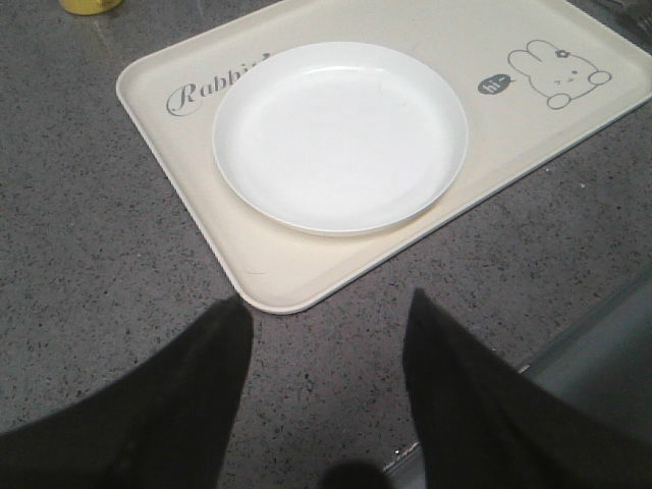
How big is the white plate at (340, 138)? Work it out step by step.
Actual size: about 18.2 cm
Edge pixels: (213, 138), (467, 138)
Size in the image = 467 - 213 = 254 px
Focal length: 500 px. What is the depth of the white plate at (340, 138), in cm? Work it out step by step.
Depth = focal length * actual size / size in the image = 500 * 18.2 / 254 = 35.8 cm
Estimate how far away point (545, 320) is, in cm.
29.4
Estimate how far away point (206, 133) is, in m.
0.384
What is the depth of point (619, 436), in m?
0.069
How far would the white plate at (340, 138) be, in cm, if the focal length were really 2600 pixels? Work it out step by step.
Depth = focal length * actual size / size in the image = 2600 * 18.2 / 254 = 186.3 cm
